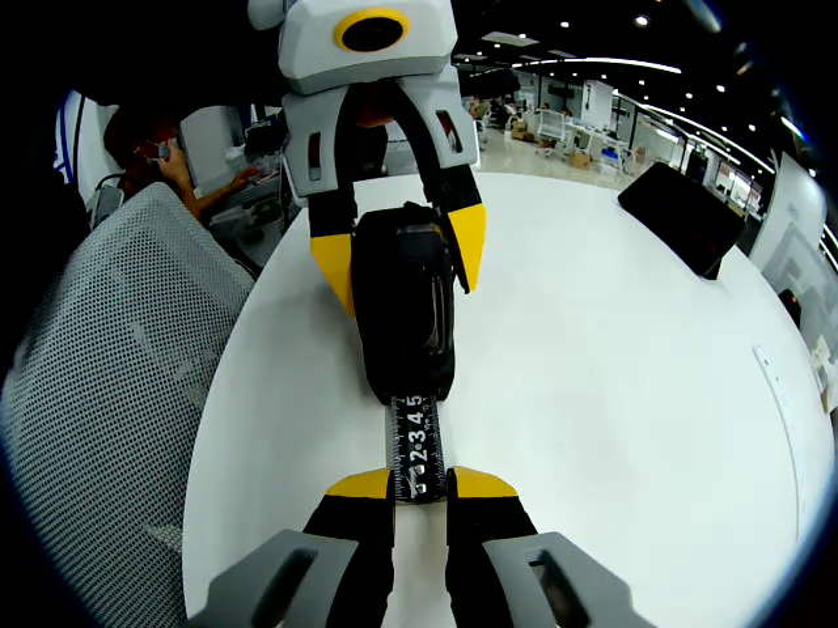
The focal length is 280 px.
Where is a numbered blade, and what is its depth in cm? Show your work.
Pixel: (417, 445)
Edges: (393, 450), (442, 447)
Size in pixels = sqrt((442 - 393)^2 + (450 - 447)^2) = 49 px
Actual size ≈ 2.2 cm
Distance = focal length * actual size / size in pixels = 280 * 2.2 / 49 = 12.6 cm
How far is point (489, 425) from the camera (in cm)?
14.2
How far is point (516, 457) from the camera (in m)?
0.128
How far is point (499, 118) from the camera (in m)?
3.390
